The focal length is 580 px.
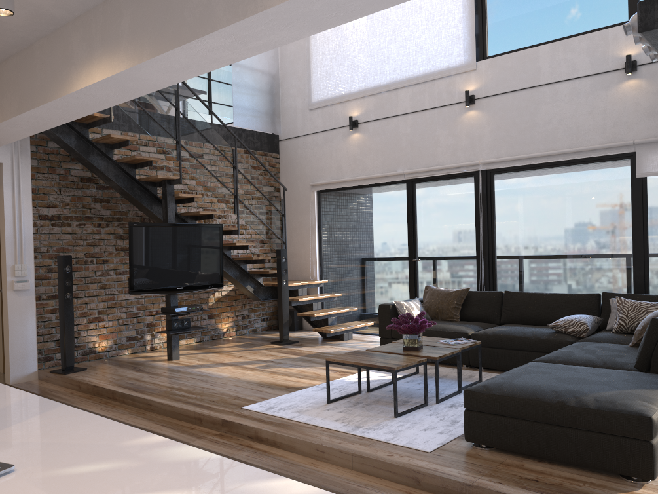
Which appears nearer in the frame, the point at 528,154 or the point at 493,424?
the point at 493,424

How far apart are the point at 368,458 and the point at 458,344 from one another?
1.82m

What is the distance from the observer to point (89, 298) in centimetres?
654

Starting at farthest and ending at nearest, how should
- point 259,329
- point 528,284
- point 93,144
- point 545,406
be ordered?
point 259,329 > point 528,284 > point 93,144 > point 545,406

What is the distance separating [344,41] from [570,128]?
340 centimetres

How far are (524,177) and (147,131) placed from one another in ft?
13.5

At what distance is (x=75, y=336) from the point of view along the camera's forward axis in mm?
6412

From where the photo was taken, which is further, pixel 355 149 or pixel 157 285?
pixel 355 149

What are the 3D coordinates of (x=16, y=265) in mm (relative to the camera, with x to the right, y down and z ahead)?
(-3206, 191, 5937)

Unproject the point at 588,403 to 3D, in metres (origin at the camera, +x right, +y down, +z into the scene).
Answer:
(1.33, 0.80, 2.96)

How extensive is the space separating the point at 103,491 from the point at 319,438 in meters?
2.58

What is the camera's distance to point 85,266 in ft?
21.4

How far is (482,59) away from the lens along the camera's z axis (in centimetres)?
674

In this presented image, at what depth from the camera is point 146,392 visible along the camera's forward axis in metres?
4.96

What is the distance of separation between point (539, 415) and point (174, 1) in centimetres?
287

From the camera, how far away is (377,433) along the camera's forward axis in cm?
367

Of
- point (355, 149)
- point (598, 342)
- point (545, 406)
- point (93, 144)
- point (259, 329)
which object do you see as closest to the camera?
point (545, 406)

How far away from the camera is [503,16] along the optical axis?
6614mm

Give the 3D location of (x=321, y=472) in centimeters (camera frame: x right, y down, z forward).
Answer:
(-4, 130, 332)

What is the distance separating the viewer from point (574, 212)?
6.15 m

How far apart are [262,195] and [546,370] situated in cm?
448

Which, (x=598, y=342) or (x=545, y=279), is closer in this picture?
(x=598, y=342)

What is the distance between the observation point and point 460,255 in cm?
702
